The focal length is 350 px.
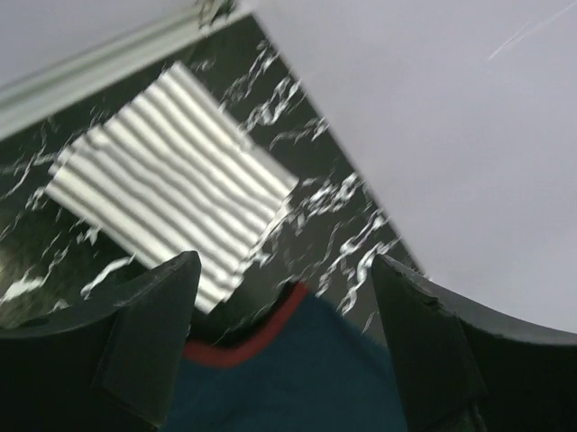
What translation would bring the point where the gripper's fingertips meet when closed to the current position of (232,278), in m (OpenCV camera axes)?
(-0.061, 0.045, 0.232)

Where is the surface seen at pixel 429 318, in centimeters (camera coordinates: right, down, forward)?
(3.6, 2.6, 9.1)

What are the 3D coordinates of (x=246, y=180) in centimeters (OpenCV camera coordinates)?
(-5.1, -4.6, 41.5)

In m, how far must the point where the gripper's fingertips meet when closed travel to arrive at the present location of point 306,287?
0.317

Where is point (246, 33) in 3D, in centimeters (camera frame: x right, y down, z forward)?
(-5.7, -24.5, 45.9)

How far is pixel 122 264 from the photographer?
345 mm

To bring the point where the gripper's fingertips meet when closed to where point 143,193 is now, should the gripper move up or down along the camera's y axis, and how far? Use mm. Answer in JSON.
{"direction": "up", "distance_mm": 45}

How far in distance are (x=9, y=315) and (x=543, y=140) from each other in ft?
1.676

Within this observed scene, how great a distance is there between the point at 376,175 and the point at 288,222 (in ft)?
0.522

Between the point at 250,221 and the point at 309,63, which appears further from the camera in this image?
the point at 309,63

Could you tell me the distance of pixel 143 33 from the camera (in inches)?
15.43

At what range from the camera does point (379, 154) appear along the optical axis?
0.487 m

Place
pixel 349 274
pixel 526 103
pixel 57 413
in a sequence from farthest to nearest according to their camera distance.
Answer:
pixel 349 274
pixel 526 103
pixel 57 413

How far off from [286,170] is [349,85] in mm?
134

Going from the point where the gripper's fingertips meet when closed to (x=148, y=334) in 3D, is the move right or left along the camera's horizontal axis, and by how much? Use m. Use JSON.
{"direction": "left", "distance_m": 0.038}

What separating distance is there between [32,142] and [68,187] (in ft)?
0.178

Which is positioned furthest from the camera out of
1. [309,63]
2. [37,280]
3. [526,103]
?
[309,63]

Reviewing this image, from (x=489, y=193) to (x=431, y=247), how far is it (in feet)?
0.488

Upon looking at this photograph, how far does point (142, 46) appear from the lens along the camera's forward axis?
391 mm

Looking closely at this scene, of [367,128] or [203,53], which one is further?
[367,128]

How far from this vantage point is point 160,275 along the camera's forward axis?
111mm

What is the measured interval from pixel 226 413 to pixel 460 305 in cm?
36.6

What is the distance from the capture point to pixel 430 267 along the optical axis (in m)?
0.576

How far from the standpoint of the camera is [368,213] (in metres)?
0.537

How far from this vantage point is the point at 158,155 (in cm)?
36.9

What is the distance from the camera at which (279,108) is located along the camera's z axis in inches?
18.56

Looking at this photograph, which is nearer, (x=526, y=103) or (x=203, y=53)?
(x=526, y=103)
